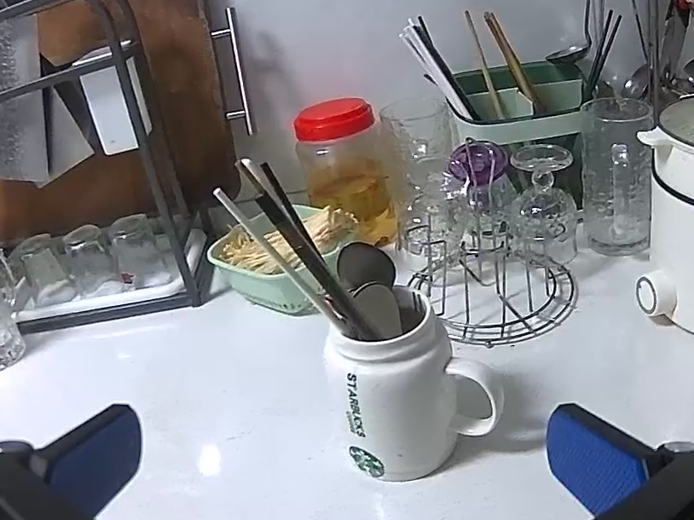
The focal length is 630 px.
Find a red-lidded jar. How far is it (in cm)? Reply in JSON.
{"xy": [337, 133], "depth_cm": 67.8}
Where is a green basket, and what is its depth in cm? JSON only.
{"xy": [271, 291], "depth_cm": 62.1}
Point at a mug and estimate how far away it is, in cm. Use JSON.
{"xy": [394, 391], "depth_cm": 38.9}
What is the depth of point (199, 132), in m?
0.706
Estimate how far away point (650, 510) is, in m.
0.067
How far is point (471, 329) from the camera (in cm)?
57.0
